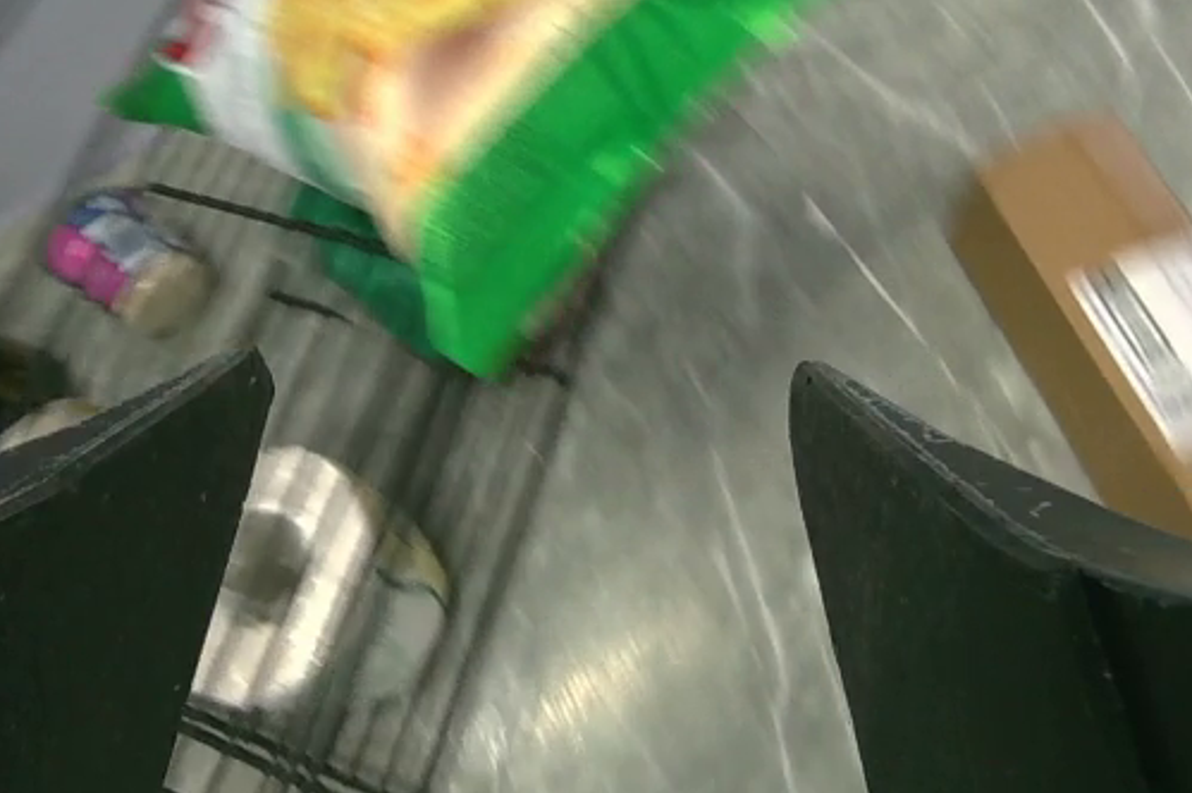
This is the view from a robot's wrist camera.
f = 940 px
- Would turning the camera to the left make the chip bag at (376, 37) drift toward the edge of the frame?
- No.
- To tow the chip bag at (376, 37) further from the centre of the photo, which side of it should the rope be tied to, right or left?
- Left.
